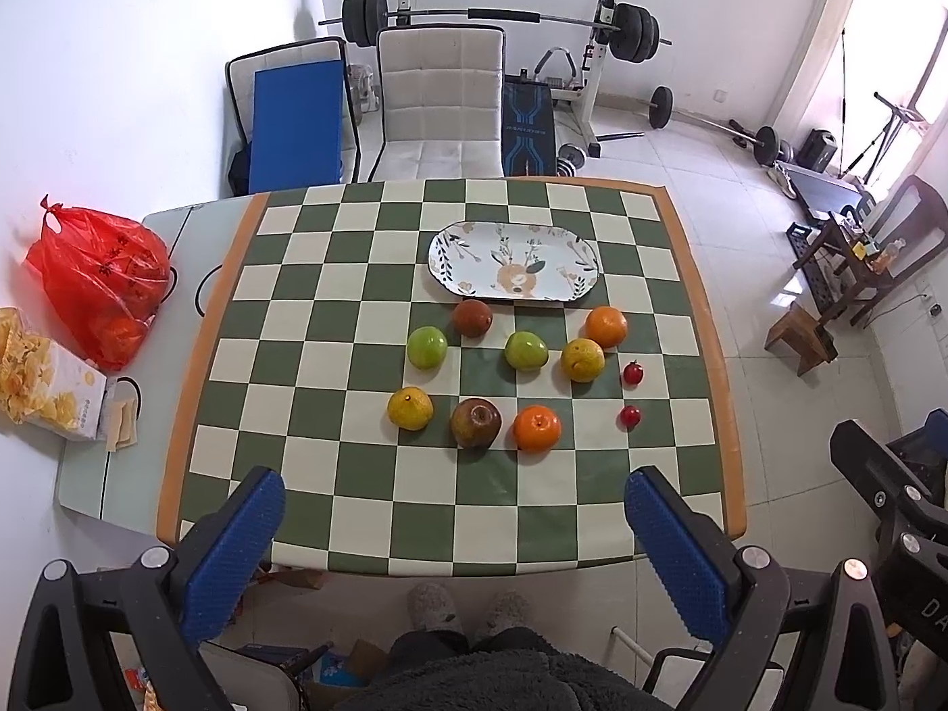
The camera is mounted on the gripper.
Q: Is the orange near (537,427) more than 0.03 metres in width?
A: Yes.
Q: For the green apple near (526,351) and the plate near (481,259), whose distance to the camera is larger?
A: plate
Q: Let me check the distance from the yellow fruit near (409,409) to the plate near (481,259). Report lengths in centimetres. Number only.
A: 29.0
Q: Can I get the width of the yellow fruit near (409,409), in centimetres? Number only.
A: 5.7
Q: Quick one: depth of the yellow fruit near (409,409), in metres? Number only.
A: 0.514
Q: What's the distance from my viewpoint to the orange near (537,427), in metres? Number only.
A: 0.506
